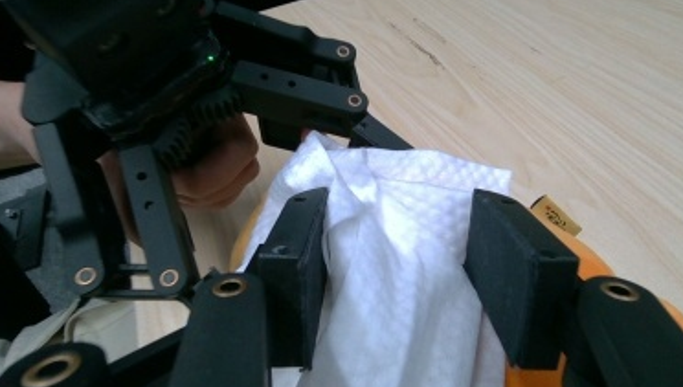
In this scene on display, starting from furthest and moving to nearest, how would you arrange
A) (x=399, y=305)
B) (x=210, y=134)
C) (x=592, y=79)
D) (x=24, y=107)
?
(x=592, y=79) > (x=210, y=134) > (x=24, y=107) > (x=399, y=305)

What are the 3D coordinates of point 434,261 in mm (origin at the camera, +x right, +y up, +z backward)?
(21, -15, -87)

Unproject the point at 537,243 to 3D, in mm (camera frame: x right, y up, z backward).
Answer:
(36, -9, -72)

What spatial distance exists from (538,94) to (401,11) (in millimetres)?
186

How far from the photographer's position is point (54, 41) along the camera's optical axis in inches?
4.31

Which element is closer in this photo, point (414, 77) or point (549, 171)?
point (549, 171)

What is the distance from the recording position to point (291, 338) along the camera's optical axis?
2.82 inches

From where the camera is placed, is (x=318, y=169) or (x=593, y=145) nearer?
(x=318, y=169)

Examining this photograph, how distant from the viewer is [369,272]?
8.3 cm

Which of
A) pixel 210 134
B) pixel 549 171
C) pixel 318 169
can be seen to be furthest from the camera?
pixel 549 171

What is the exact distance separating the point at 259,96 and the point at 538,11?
0.352 meters

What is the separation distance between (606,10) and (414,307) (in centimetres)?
42.6

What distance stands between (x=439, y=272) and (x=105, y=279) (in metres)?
0.094

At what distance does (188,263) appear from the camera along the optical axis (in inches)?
4.75

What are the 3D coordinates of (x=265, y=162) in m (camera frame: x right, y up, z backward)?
(-0.053, 0.022, -0.285)

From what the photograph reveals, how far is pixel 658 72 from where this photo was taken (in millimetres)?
297

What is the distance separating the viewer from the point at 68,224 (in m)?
0.117

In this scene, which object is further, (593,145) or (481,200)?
(593,145)

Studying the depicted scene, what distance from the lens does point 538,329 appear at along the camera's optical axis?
0.071 metres

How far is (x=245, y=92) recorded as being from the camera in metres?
0.150

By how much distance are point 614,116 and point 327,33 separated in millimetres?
265

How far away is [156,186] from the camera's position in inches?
5.06
